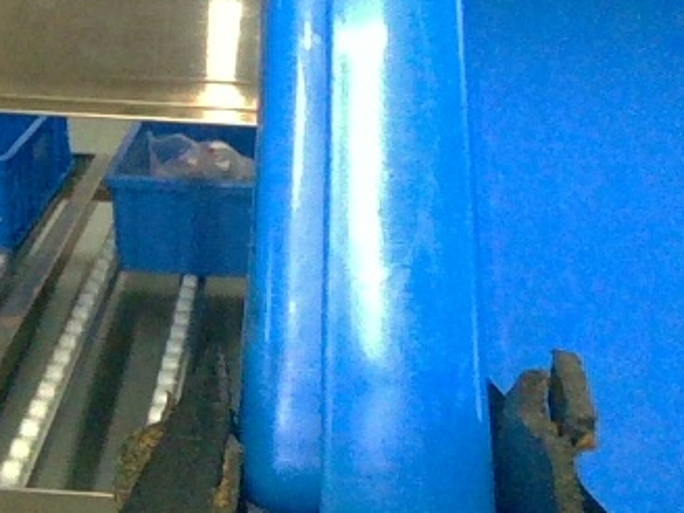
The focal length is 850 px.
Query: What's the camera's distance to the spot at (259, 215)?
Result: Its depth is about 92 millimetres.
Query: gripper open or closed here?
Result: It's open, with the two fingers well apart.
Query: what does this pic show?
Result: A wrist-camera view of two dark, worn gripper fingers on either side of a shiny blue rounded surface, with blue bins on roller tracks to the left and a flat blue surface to the right.
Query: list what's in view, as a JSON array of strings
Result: ["two dark, worn gripper fingers", "shiny blue rounded surface", "flat blue surface", "blue plastic bins", "clear plastic bag", "roller tracks", "metal panel"]
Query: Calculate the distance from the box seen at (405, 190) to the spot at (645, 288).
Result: About 202 millimetres.
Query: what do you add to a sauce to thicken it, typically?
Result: Cornstarch or flour
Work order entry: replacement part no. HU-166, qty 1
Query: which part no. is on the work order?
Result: The part number is HU-166.
